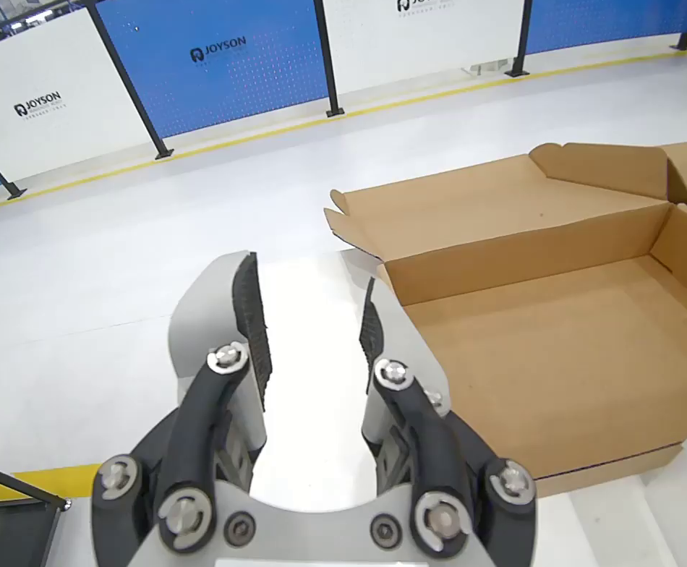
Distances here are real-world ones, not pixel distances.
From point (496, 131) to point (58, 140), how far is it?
2752mm

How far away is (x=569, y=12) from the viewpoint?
7.566 ft

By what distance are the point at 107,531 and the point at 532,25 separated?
124.76 inches

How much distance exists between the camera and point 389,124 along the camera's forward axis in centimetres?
224.9

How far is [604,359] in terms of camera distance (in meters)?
0.32

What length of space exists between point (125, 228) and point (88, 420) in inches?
44.08

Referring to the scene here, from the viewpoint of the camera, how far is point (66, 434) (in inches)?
40.07

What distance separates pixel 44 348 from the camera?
1.27m

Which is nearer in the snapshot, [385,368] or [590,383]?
[385,368]

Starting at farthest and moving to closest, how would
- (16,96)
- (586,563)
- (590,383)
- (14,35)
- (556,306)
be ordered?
(16,96), (14,35), (556,306), (590,383), (586,563)

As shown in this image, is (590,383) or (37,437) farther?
(37,437)

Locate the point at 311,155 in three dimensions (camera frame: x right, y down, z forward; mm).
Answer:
(-194, -772, 2090)

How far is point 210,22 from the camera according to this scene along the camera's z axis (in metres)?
1.96

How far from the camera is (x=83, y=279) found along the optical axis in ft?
5.03

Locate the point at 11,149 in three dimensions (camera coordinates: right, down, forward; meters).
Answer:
(-2.229, -0.911, 2.033)

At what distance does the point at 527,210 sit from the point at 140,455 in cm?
44.5

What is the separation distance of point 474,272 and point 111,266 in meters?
1.75

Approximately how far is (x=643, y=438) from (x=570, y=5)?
3072 millimetres

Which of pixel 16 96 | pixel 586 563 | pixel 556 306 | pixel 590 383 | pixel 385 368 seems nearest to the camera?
pixel 385 368

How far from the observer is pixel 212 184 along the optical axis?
1992 millimetres

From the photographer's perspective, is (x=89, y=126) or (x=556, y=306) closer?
(x=556, y=306)

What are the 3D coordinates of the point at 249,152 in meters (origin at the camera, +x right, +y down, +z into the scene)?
(-0.617, -0.857, 2.224)

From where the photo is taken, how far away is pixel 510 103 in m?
2.24
